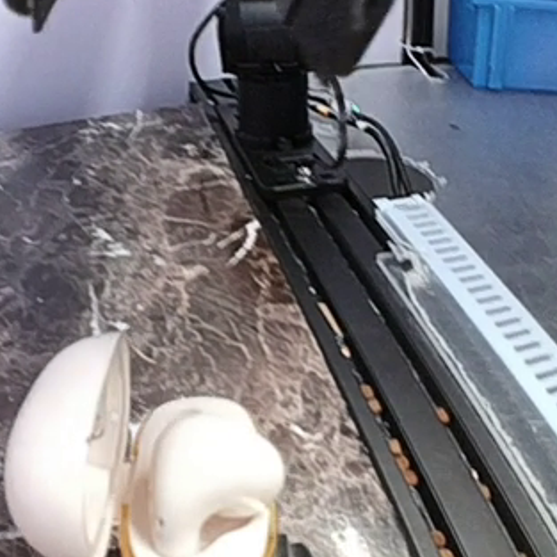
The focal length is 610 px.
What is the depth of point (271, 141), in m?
0.50
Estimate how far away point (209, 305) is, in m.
0.35
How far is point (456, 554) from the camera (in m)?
0.21
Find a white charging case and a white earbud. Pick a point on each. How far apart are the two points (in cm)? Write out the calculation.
White charging case: pixel (73, 477), depth ≈ 7.2 cm
White earbud: pixel (212, 465), depth ≈ 7.5 cm
Difference across the image ≈ 1.7 cm
Depth difference = 7.5 − 7.2 = 0.3 cm
Distance = √(difference across the image² + depth difference²) = √(1.7² + 0.3²) = 1.7 cm
